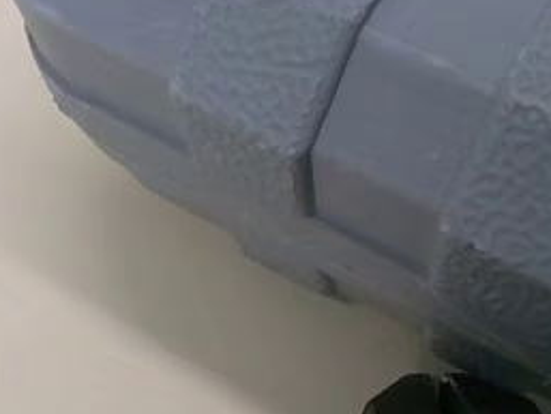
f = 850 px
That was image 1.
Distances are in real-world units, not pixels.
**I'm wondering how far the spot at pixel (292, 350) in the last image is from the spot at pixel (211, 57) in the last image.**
roughly 4.4 cm

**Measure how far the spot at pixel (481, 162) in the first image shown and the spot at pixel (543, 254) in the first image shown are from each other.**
My estimate is 0.8 cm.

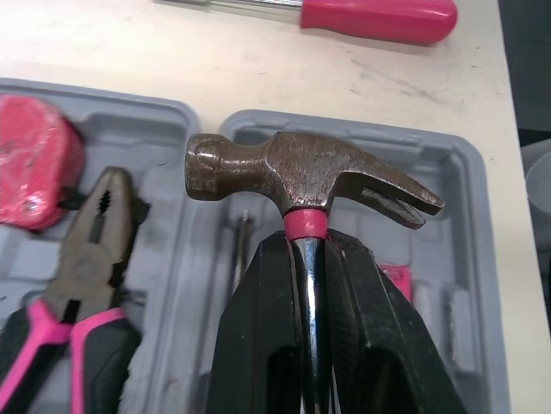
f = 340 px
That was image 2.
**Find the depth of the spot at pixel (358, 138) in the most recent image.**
The camera is 15.3 cm from the spot at pixel (358, 138) in the most recent image.

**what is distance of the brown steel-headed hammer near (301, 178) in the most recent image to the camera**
About 9.8 cm from the camera.

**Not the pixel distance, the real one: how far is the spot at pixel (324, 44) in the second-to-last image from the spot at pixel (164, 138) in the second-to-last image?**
1.9 cm or so.

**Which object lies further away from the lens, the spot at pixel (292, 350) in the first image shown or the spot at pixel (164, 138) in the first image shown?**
The spot at pixel (292, 350) in the first image shown is the more distant one.

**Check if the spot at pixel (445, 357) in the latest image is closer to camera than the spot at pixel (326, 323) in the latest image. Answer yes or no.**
no

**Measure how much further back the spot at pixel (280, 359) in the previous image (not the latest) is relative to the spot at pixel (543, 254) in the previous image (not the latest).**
Around 4.2 cm, I think.

